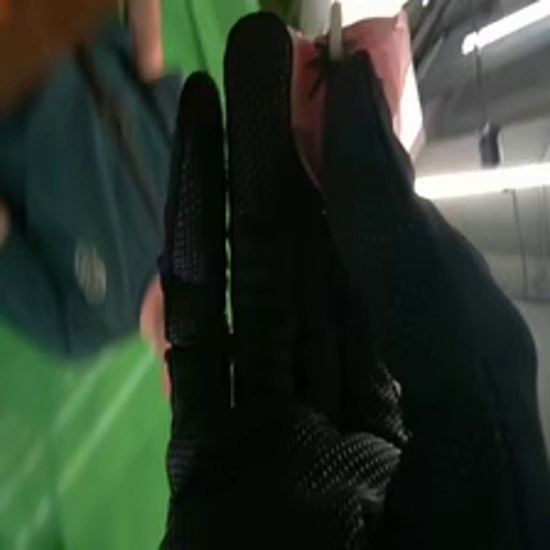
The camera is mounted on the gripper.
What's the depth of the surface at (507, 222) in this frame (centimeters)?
269.5 cm
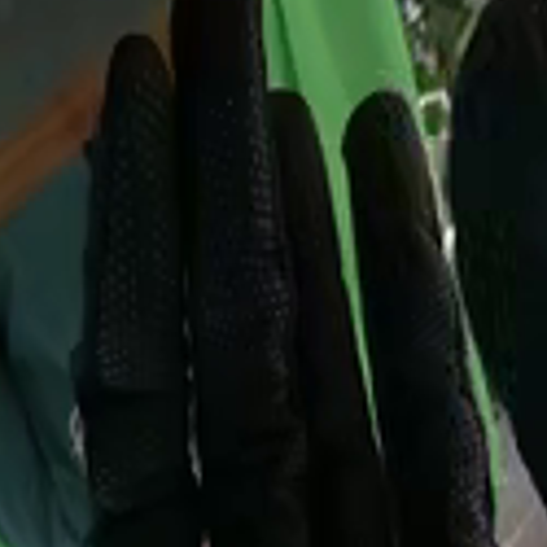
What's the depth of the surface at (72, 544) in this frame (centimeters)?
77.0 cm
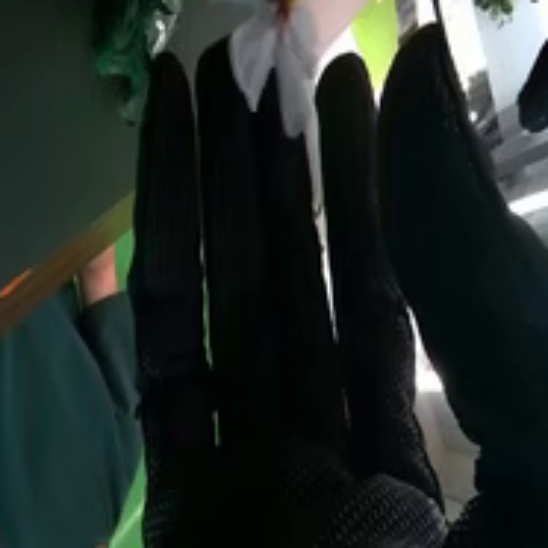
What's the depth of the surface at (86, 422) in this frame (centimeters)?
70.7 cm
